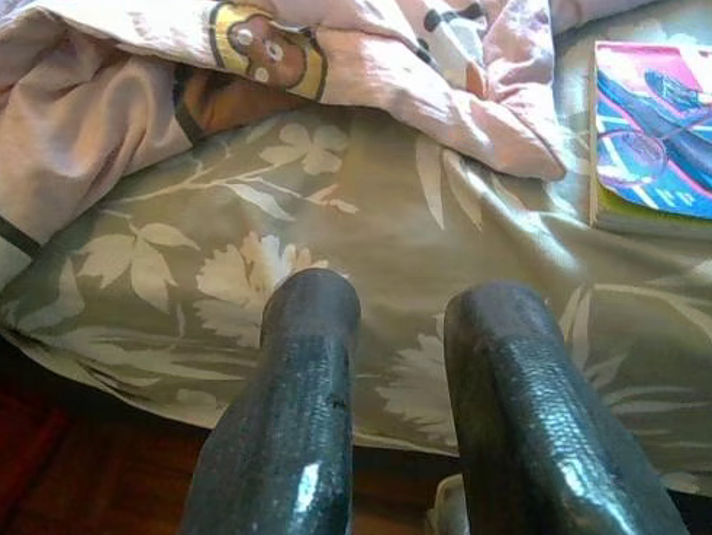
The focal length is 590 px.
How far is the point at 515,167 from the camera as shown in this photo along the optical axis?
33.6cm

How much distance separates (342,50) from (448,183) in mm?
103

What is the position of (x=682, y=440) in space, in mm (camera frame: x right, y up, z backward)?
(215, -114, -380)

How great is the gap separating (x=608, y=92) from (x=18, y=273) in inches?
15.40

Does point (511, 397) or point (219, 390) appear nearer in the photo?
point (511, 397)

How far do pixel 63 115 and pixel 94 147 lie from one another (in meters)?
0.028

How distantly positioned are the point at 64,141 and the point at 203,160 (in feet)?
0.267

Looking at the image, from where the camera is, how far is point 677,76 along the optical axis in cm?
36.5

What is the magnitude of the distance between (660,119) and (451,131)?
12.7cm

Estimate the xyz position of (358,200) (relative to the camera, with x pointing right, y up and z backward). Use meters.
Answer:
(0.001, 0.040, -0.355)

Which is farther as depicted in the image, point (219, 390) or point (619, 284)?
point (219, 390)

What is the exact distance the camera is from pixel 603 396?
0.356 m

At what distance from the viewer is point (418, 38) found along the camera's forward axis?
0.361 meters

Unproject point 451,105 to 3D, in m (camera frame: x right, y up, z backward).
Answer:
(0.055, 0.094, -0.341)

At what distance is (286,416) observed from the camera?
0.060 m

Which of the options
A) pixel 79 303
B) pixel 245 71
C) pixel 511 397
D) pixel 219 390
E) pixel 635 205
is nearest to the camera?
pixel 511 397

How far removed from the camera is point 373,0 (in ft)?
1.155

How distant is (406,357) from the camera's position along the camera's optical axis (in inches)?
14.46

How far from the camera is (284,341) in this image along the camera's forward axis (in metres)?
0.074

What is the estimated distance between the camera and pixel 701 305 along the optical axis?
30.9cm

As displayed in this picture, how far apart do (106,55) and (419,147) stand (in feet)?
0.655

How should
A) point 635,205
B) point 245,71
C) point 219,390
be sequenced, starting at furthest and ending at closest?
point 219,390 > point 245,71 > point 635,205

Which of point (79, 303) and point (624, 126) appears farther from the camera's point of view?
point (79, 303)
